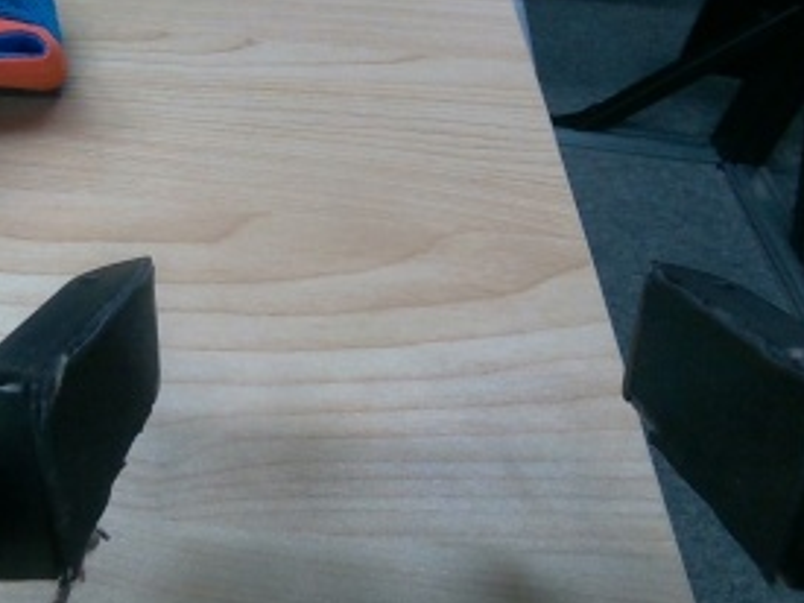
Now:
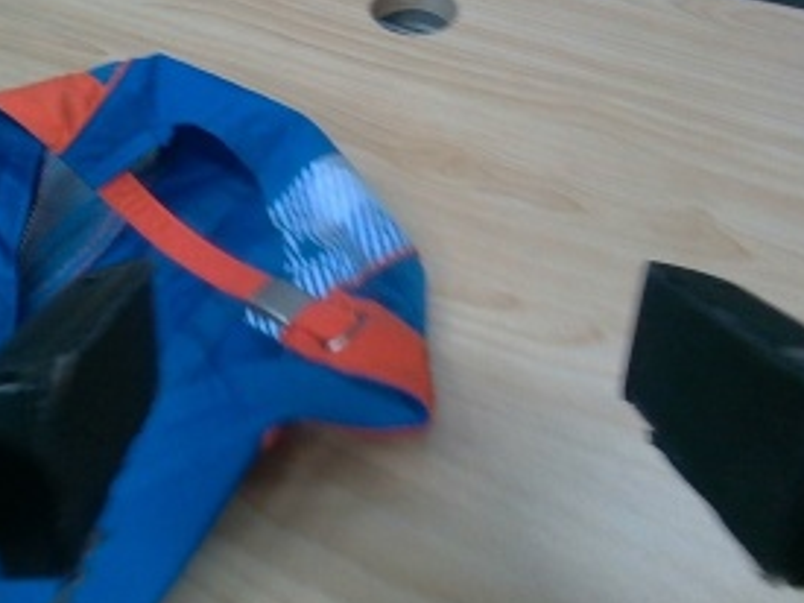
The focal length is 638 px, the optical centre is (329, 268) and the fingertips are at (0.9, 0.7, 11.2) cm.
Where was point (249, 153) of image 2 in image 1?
out of view
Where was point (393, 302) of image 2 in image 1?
[20, 18]
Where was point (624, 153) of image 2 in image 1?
out of view
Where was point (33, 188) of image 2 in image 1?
out of view
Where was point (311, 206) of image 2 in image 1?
out of view
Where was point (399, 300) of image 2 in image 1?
[26, 15]
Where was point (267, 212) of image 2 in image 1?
out of view
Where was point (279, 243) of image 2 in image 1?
out of view
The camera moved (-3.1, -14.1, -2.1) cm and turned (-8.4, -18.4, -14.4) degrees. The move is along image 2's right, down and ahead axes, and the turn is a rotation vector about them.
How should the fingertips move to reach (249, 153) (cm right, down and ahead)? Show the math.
In image 1: out of view, so can't triangulate
Depth by eye ~ 24.4 cm
Right of the camera = (x - centre x) * depth / focal length = (249 - 329) * 24.4 / 638 = -3.1 cm
Down from the camera = (y - centre y) * depth / focal length = (153 - 268) * 24.4 / 638 = -4.4 cm
From the fingertips = (right, down, depth) - fingertips = (-3.1, -4.4, 24.4) - (0.9, 0.7, 11.2) = (-4.0, -5.1, 13.2) cm
Between the fingers? no
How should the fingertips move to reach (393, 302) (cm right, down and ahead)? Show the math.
In image 1: (20, 18)
Lens distortion: small
Corrected for the turn = (20, 18) rotated by (8.4, 18.4, 14.4) degrees = (311, -116)
Shift in y = -116 - 302 = -418 px
Pixels from centre = -116 - 268 = -384 px
Depth = (focal length * move down - pixels from centre * move ahead) / shift = (638 * (-14.1) - (-384) * (-2.1)) / (-418) = (-8995.8 - 806.4) / (-418) = -9802.2 / (-418) = 23.5 cm
Right of the camera = (x - centre x) * depth / focal length = (393 - 329) * 23.5 / 638 = 2.4 cm
Down from the camera = (y - centre y) * depth / focal length = (302 - 268) * 23.5 / 638 = 1.3 cm
From the fingertips = (right, down, depth) - fingertips = (2.4, 1.3, 23.5) - (0.9, 0.7, 11.2) = (1.5, 0.6, 12.3) cm
Between the fingers? no
